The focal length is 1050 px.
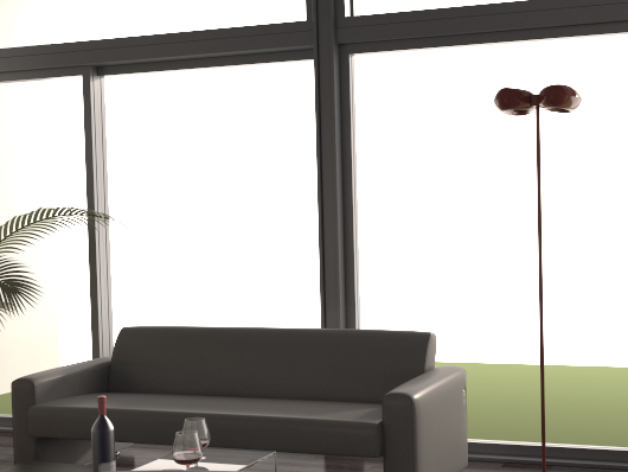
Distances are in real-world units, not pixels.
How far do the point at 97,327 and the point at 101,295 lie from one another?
7.6 inches

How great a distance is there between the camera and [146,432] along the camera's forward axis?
4.87 meters

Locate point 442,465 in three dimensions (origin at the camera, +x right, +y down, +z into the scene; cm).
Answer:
(59, 104, 473)

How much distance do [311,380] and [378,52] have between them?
180 centimetres

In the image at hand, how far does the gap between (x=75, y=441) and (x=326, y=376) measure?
4.46 feet

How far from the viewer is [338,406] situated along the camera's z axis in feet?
16.0

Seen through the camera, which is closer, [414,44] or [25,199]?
[414,44]

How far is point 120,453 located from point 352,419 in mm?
1914

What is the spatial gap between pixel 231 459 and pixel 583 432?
2.65 metres

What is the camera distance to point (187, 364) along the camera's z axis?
18.2ft

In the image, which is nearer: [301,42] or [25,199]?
[301,42]

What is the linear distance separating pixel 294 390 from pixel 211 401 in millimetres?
435

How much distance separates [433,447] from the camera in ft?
15.1

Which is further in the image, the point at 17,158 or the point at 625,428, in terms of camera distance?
the point at 17,158

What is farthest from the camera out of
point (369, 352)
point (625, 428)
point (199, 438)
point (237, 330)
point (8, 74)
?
point (8, 74)

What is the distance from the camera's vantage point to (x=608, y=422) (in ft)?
20.4

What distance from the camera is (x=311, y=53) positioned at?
589 centimetres

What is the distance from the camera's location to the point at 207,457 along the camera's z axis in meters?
4.20

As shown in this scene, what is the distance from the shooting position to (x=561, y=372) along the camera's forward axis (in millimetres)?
8183

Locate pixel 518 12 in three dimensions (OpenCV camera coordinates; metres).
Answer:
(1.04, -1.13, 5.28)

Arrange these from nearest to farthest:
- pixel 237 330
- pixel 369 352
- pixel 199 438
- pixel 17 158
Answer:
pixel 199 438
pixel 369 352
pixel 237 330
pixel 17 158

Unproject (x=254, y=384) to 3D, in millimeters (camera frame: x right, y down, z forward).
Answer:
(-301, 758, 5372)

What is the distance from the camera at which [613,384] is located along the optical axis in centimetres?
755
